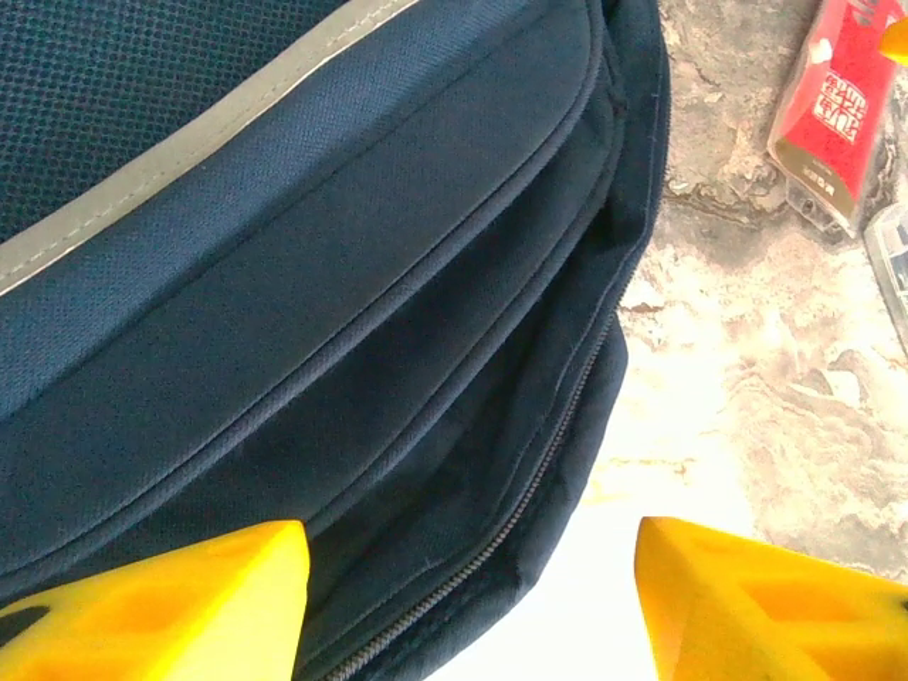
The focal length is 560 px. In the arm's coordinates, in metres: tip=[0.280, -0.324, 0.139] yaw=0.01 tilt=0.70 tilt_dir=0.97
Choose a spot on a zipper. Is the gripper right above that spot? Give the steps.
Zipper: at (484, 556)
Going straight down, the gripper lands at: (365, 495)
Error right in the image ≈ 0.028 m
Error up in the image ≈ -0.016 m
Image right, in the arm's axes = (cos(yaw), sin(yaw)) = (cos(0.01), sin(0.01)) = (1.000, 0.010)
Image up, in the arm's axes = (-sin(yaw), cos(yaw)) = (-0.010, 1.000)
Move = error right · image right + error up · image up = 0.028 · (1.000, 0.010) + (-0.016) · (-0.010, 1.000) = (0.028, -0.016) m
Goal = tip + move = (0.280, -0.324) + (0.028, -0.016) = (0.308, -0.340) m
Distance to move = √(0.028² + (-0.016)²) = 0.032 m
Lined up (within 0.02 m)? 0.032 ≥ 0.02, so no
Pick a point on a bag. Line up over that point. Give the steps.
Bag: at (314, 290)
Going straight down, the gripper lands at: (365, 495)
Error right in the image ≈ -0.019 m
Error up in the image ≈ 0.050 m
Image right, in the arm's axes = (cos(yaw), sin(yaw)) = (cos(0.01), sin(0.01)) = (1.000, 0.010)
Image up, in the arm's axes = (-sin(yaw), cos(yaw)) = (-0.010, 1.000)
Move = error right · image right + error up · image up = -0.019 · (1.000, 0.010) + 0.050 · (-0.010, 1.000) = (-0.019, 0.050) m
Goal = tip + move = (0.280, -0.324) + (-0.019, 0.050) = (0.261, -0.274) m
Distance to move = √((-0.019)² + 0.050²) = 0.053 m
Lined up to begin with (within 0.02 m)? 0.053 ≥ 0.02, so no
